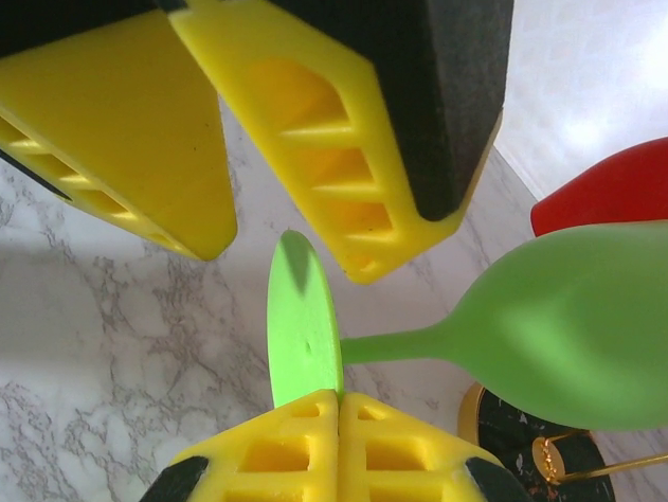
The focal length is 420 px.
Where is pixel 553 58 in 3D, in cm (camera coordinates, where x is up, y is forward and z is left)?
(28.3, 60.9, -32.2)

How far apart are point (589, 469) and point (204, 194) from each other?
405 millimetres

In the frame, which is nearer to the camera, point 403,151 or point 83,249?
point 403,151

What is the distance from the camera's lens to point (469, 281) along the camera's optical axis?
455 millimetres

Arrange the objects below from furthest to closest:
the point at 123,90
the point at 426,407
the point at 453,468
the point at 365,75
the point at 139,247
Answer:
the point at 426,407, the point at 139,247, the point at 123,90, the point at 453,468, the point at 365,75

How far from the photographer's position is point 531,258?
0.476 feet

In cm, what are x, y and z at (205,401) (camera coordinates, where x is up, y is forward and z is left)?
(-9.2, 25.4, 7.8)

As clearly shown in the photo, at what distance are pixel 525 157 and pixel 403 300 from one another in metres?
0.417

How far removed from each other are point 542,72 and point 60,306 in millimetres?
678

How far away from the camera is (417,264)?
1.402 ft

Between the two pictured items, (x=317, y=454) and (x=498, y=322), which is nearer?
(x=317, y=454)

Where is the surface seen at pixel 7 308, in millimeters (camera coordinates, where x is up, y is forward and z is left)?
(-32, 231, 182)

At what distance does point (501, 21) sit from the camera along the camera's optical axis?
0.058 metres

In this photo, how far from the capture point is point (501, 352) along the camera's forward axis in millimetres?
133

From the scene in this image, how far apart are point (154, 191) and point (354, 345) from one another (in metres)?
0.071

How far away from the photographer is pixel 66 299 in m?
0.248

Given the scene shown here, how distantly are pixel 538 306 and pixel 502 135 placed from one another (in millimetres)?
631

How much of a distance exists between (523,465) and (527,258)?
0.252 metres

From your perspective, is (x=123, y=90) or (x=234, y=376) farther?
(x=234, y=376)

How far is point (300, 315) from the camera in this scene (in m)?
0.130

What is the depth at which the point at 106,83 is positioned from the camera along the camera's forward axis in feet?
0.262

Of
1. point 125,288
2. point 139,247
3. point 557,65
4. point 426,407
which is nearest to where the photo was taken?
point 125,288

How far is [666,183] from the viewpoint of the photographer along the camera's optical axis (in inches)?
8.85
